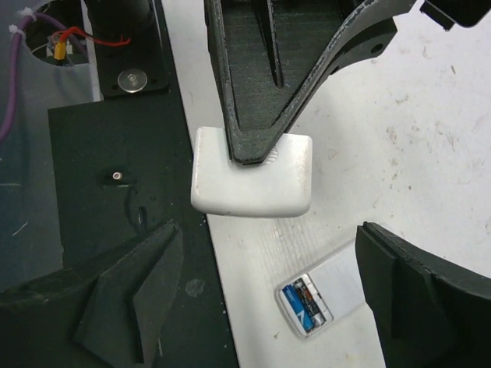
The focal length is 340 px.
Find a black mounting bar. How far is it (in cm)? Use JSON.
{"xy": [284, 43], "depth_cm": 14.7}
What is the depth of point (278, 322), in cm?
31.4
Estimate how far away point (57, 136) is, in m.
0.337
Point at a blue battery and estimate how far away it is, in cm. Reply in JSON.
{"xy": [288, 290], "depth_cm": 31.1}
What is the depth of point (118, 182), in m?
0.332
